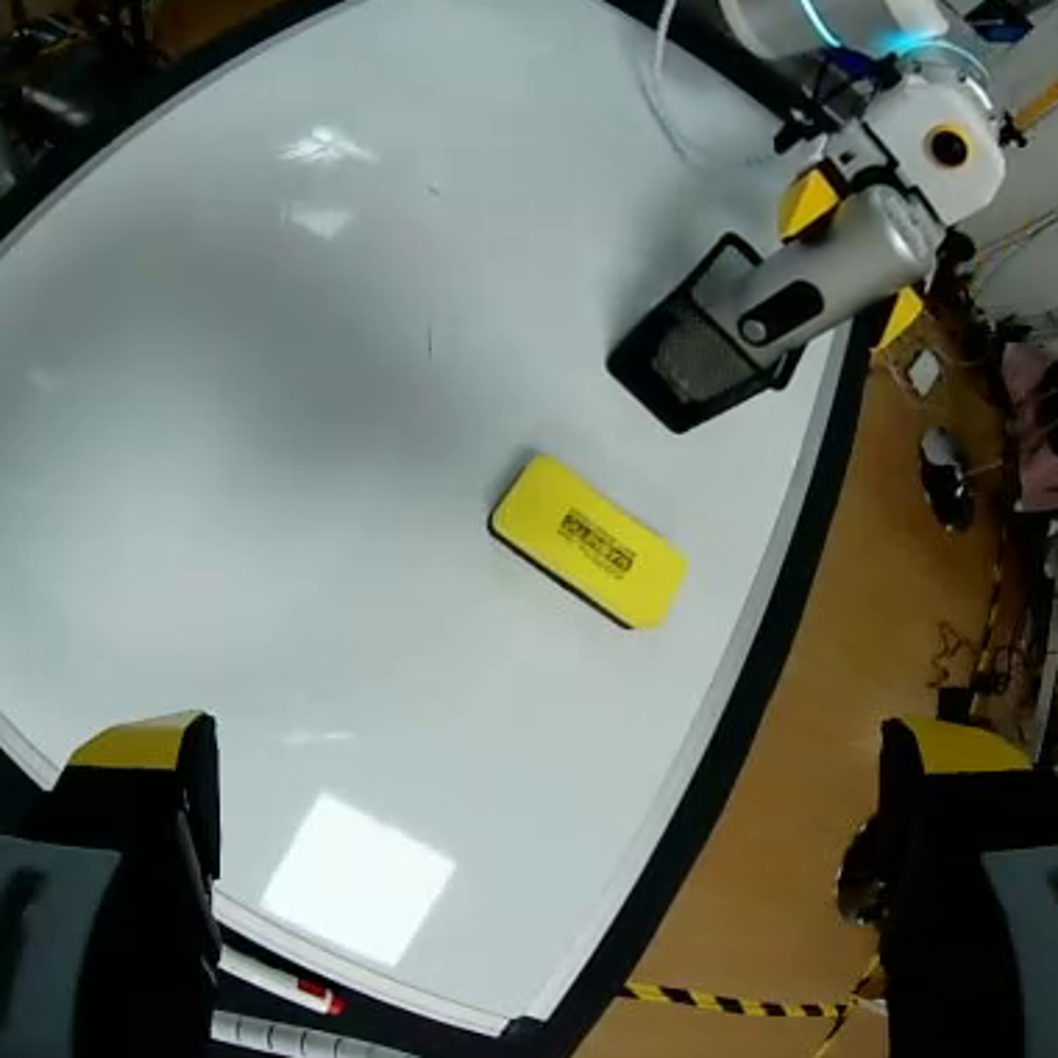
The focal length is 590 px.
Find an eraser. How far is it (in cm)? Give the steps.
Location: (591, 538)
Edge pixels: (508, 484), (673, 602)
Apparent span = √((673 − 508)² + (602 − 484)²) = 203 px
True span ≈ 11.3 cm
Distance = focal length × true span ÷ apparent span = 590 × 11.3 ÷ 203 = 32.8 cm
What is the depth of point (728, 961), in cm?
100.5
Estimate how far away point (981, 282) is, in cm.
206.0
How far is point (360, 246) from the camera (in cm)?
34.6
